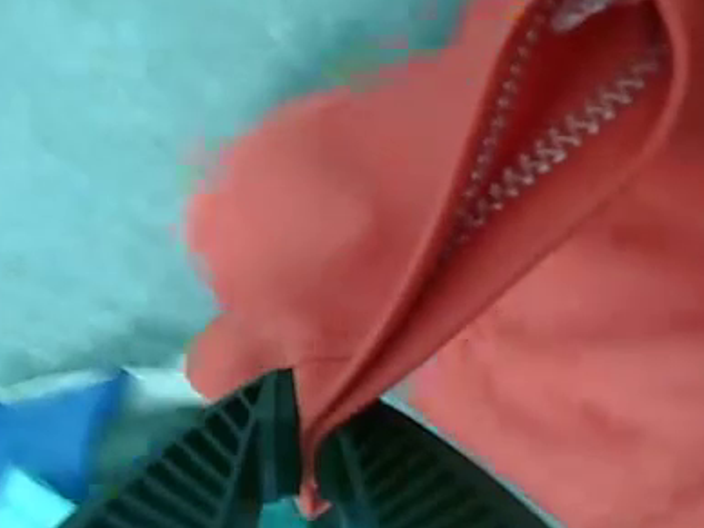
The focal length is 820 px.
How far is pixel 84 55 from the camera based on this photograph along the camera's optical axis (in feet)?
0.91

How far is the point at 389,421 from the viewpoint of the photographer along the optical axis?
117 millimetres

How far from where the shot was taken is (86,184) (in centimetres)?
28.6

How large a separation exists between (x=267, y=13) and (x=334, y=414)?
0.554ft

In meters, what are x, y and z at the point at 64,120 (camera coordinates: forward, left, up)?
(0.285, 0.100, 0.050)

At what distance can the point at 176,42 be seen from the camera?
0.27 meters

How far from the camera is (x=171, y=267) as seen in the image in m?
0.28

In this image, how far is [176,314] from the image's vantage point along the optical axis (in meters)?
0.28

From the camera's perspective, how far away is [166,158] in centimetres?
27.5

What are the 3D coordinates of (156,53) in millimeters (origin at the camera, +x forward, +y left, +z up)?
(269, 64, 69)

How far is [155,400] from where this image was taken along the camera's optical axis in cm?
26.9

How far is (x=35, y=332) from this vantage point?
0.30 meters

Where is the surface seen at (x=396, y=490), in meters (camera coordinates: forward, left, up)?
(0.103, -0.005, -0.028)
